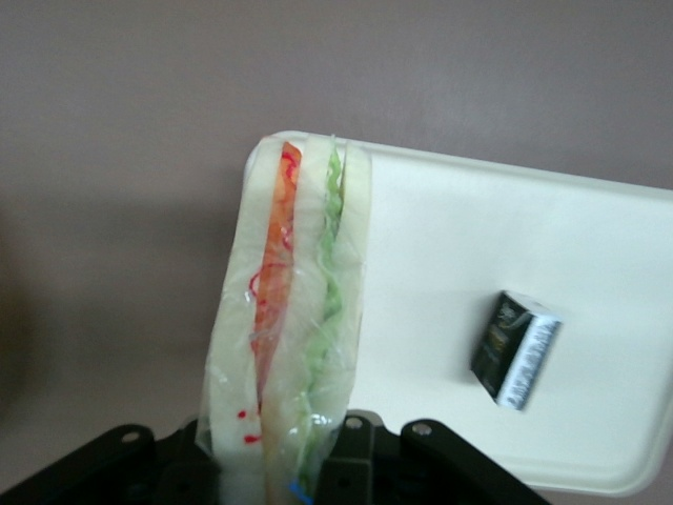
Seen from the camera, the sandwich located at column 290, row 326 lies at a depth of 4.4 inches.
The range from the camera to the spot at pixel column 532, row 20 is 11.3 inches.
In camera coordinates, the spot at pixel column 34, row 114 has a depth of 11.5 inches.
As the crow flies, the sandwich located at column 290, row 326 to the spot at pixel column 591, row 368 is 13.2 inches.
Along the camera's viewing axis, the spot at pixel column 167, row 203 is 12.1 inches out.
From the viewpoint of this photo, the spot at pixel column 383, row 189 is 12.2 inches away.
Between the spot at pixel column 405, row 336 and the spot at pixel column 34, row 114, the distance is 12.7 inches.
